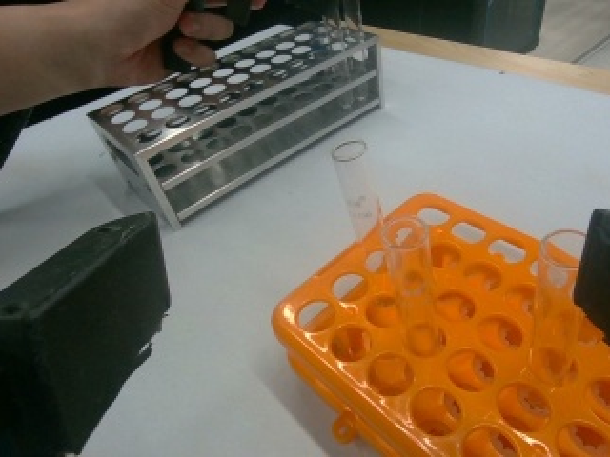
The actual distance between the point at (332,286) and the point at (178,290) is close to 5in.
Of the point at (342,273) and the point at (191,246), the one sitting further away is the point at (191,246).
The vector from the point at (366,174) to the point at (342,273) has a length of 2in.
The point at (191,246) and the point at (607,181) are 12in apart.
The point at (332,286) is at a depth of 8in.
The camera sees the point at (178,290) at a depth of 11in.
Looking through the camera, the point at (115,387) is about 3in away.
Depth-wise, of the point at (607,181) and the point at (366,174), the nearer is the point at (366,174).
